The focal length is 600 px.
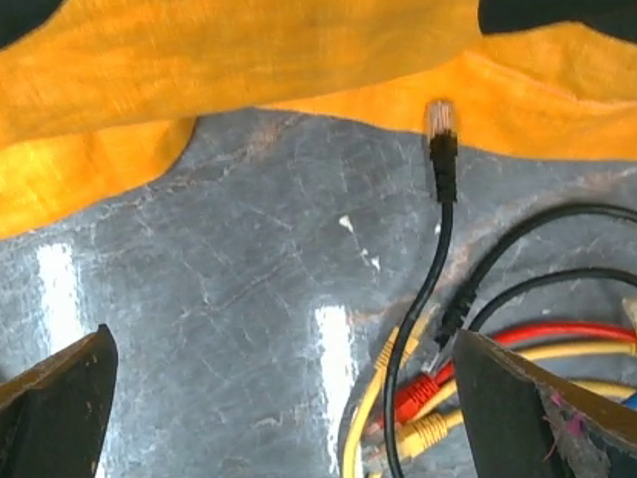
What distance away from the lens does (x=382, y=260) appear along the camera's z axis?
0.30 m

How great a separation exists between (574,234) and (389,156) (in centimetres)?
10.1

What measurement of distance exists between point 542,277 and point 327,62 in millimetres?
160

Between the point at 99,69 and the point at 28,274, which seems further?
the point at 28,274

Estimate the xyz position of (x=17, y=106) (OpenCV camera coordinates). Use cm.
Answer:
(-9.7, -4.3, 19.1)

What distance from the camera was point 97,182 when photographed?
277 millimetres

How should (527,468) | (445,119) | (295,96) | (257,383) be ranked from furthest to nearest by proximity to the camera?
(257,383), (445,119), (295,96), (527,468)

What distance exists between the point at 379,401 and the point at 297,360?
0.153 ft

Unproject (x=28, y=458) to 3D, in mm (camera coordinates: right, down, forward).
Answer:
(-48, 36, 96)

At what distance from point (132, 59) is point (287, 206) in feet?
0.41

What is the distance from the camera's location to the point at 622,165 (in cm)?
30.2

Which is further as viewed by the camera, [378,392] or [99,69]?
[378,392]

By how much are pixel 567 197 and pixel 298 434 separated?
179 mm

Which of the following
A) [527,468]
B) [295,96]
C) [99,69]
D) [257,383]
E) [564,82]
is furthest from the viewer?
[257,383]

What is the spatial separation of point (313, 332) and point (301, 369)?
0.02 m

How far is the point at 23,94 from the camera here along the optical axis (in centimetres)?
18.7

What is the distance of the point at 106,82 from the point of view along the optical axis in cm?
19.1

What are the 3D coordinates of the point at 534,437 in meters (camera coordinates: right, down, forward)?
(0.036, 0.033, 0.101)

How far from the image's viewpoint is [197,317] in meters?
0.30

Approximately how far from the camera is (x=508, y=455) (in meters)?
0.11

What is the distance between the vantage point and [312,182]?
0.29 metres

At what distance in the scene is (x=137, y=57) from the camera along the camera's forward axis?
18.5 cm
